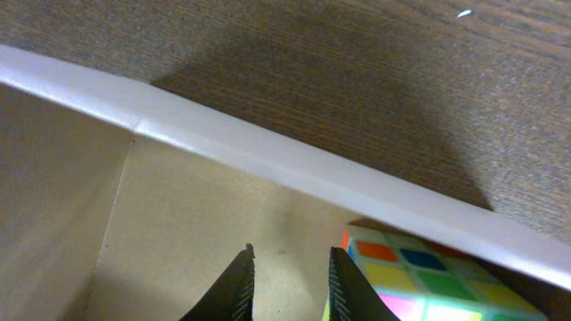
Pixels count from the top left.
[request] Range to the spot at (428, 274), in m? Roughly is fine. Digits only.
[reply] 0.11
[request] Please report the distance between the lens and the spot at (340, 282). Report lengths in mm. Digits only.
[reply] 71
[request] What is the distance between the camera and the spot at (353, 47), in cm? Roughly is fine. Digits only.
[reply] 14
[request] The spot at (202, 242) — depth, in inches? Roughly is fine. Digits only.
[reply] 6
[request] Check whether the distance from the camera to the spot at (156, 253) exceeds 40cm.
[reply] No
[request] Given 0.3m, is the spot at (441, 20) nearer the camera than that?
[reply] Yes
